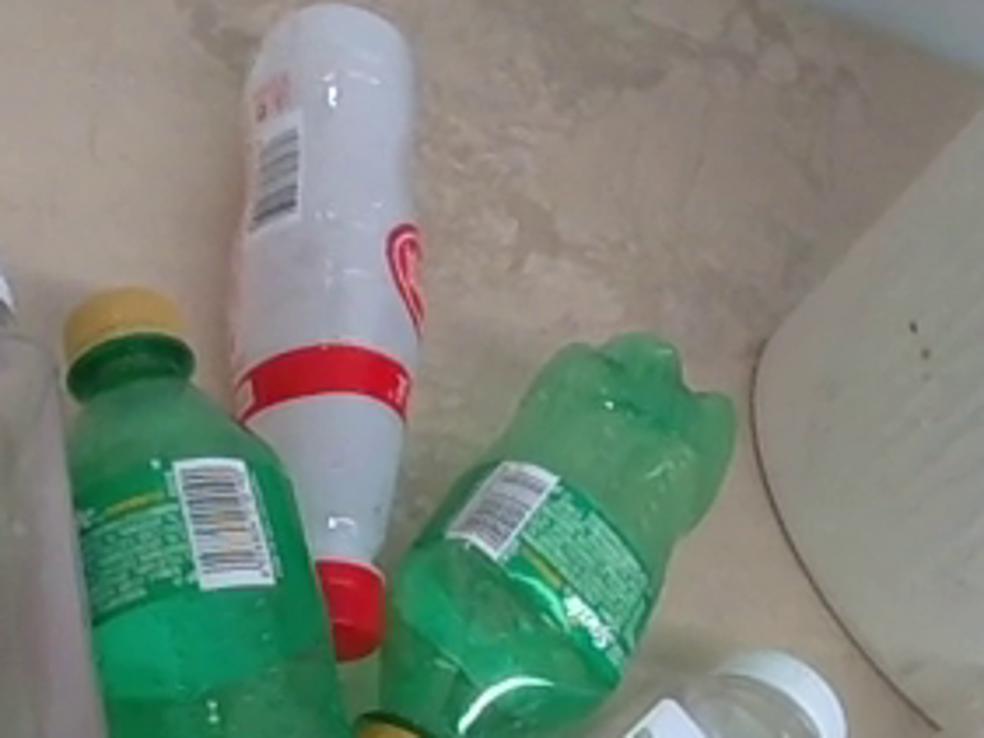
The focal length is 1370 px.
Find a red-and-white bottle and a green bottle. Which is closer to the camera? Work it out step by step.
Red-and-white bottle: pixel (320, 257), depth ≈ 37.6 cm
Green bottle: pixel (215, 676), depth ≈ 27.7 cm
Depths: 27.7 < 37.6
Closer to the camera: green bottle
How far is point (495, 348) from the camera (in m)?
0.458
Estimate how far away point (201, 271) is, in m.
0.421
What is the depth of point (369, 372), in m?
0.362
